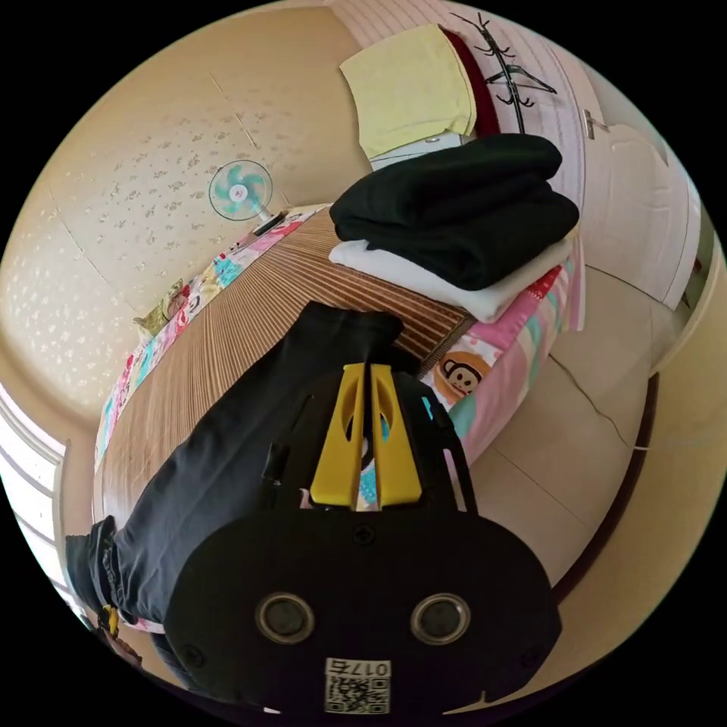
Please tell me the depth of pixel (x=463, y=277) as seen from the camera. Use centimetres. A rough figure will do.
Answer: Roughly 18 centimetres
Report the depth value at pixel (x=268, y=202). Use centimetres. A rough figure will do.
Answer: Roughly 102 centimetres
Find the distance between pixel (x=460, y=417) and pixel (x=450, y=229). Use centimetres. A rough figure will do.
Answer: Roughly 18 centimetres
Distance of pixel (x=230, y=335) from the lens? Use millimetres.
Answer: Roughly 482 millimetres
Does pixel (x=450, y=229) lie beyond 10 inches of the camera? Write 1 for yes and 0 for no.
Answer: 0
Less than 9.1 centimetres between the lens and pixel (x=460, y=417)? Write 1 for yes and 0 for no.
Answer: 0
